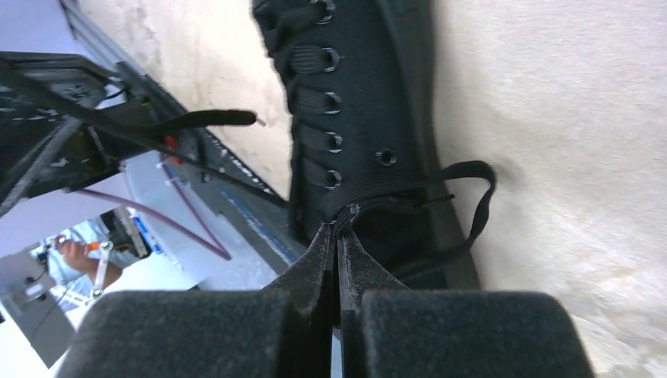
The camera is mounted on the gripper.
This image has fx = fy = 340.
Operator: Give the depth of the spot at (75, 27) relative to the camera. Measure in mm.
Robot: The depth is 527 mm.
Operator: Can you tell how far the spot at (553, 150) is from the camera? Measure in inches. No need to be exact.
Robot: Around 5 in.
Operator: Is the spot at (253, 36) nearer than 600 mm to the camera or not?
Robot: yes
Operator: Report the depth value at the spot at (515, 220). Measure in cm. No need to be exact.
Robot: Its depth is about 16 cm.
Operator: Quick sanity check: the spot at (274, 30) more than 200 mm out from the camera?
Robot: no
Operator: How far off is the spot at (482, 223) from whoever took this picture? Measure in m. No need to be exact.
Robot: I'd estimate 0.16 m.
